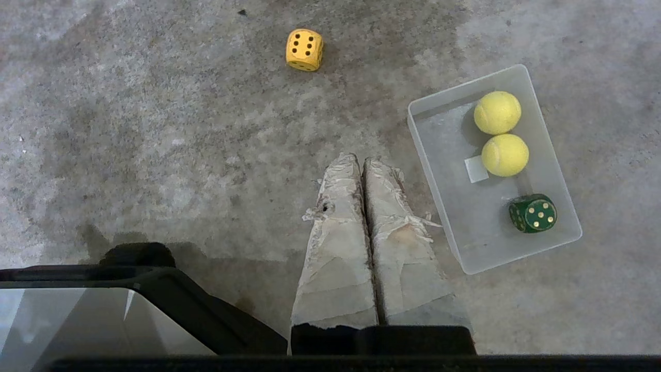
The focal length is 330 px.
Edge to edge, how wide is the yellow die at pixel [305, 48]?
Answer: I'd estimate 0.056 m.
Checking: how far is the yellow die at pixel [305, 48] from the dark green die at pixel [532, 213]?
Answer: Around 0.429 m, point to point.
